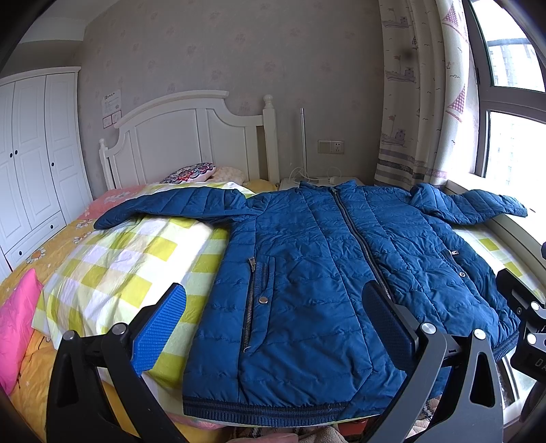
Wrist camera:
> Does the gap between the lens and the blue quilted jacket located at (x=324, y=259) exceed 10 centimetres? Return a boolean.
true
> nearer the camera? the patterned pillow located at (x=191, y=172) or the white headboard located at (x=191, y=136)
the patterned pillow
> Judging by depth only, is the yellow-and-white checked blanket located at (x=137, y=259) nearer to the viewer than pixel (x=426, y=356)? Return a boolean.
false
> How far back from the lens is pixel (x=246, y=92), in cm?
roughly 116 centimetres
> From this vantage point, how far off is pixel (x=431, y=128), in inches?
roughly 24 inches
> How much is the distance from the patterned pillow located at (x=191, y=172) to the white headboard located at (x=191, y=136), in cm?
roughly 40 centimetres
